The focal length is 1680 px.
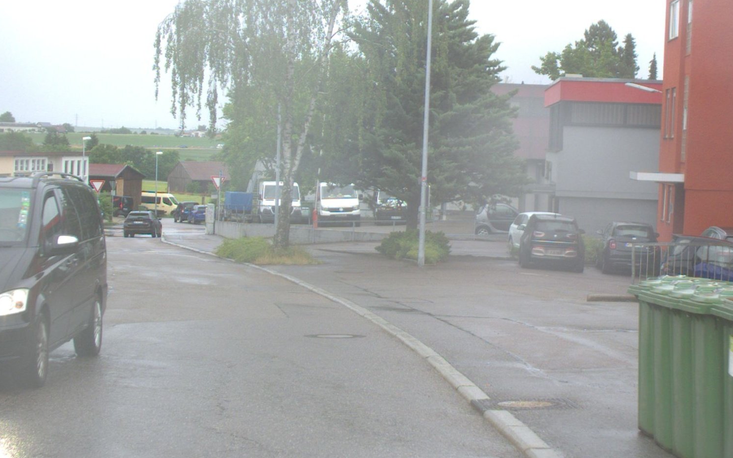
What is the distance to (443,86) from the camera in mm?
45166

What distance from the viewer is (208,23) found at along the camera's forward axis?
50783 mm

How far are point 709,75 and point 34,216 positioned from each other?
129 feet

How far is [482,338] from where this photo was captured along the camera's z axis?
19.7m

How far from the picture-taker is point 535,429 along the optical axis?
1184 cm

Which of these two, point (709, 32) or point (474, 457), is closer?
point (474, 457)

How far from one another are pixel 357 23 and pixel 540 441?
3748 centimetres

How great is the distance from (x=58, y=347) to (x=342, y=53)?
108ft

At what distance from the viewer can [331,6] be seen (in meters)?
48.8

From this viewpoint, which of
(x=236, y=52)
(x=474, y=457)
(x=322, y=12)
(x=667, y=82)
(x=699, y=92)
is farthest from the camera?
(x=667, y=82)

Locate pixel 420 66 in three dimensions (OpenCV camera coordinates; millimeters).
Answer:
(1640, -4850, 50519)

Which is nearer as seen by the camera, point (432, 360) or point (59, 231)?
point (59, 231)

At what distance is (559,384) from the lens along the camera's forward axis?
1496cm

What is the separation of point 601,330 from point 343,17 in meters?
29.2

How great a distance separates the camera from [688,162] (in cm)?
5632

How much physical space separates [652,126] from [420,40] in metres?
19.0

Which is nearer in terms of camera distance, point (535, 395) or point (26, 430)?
point (26, 430)

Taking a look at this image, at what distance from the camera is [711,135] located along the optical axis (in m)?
52.8

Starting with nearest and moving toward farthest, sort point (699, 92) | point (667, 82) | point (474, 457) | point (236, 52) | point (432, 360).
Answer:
point (474, 457)
point (432, 360)
point (236, 52)
point (699, 92)
point (667, 82)

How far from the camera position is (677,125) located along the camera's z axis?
196 feet

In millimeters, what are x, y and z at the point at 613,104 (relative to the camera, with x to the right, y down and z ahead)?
(9631, -4811, 65598)

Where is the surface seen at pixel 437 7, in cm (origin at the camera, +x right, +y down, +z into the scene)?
(212, -654, 4985)

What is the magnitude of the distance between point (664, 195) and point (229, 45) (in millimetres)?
23667
